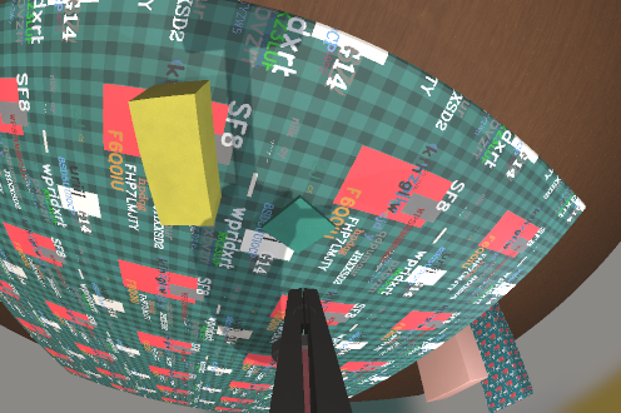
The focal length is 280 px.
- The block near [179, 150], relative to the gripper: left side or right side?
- Left.
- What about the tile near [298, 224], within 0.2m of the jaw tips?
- Yes.
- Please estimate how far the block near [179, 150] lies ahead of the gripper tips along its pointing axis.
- About 0.062m.
